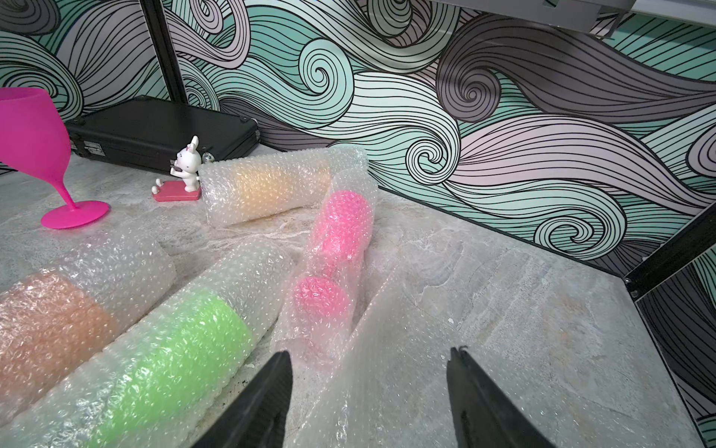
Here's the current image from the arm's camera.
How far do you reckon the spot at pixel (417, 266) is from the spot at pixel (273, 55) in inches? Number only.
21.1

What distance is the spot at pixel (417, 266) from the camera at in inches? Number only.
17.9

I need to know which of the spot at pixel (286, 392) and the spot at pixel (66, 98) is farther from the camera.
spot at pixel (66, 98)

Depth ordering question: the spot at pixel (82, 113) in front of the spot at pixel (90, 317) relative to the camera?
Nope.

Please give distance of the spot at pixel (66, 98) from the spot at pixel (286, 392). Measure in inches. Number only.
31.6

